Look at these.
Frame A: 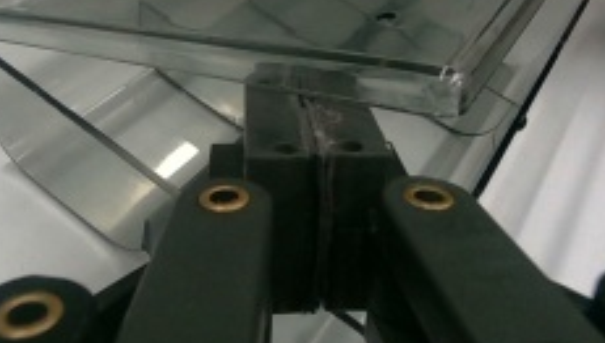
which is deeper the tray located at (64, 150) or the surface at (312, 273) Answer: The tray located at (64, 150).
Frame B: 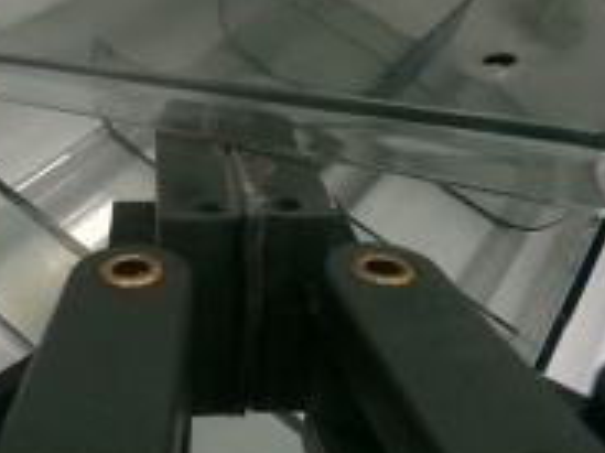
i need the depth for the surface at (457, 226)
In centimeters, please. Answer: 21.4cm.
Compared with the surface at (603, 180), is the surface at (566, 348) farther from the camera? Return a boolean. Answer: True
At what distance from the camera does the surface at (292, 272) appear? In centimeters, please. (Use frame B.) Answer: 8.5cm.
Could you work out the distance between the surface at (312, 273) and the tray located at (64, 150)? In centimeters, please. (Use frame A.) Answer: 8.7cm.
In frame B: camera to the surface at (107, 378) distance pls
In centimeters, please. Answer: 6.0cm.
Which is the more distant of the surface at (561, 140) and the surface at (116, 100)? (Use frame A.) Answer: The surface at (561, 140).
